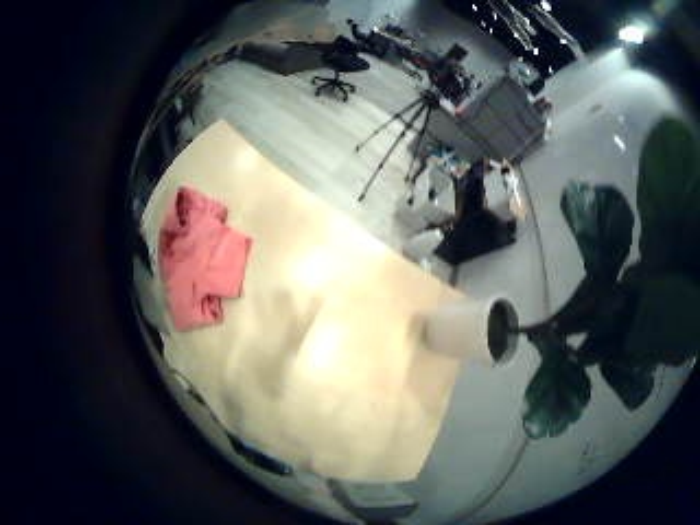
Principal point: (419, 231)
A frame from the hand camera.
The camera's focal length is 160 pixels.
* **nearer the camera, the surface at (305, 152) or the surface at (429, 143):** The surface at (305, 152).
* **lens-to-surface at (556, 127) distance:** 1.23 m.
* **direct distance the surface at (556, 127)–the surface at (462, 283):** 1.91 m.
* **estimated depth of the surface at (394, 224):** 1.43 m.
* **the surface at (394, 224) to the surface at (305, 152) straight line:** 1.05 m.
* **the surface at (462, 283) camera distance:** 1.35 m.
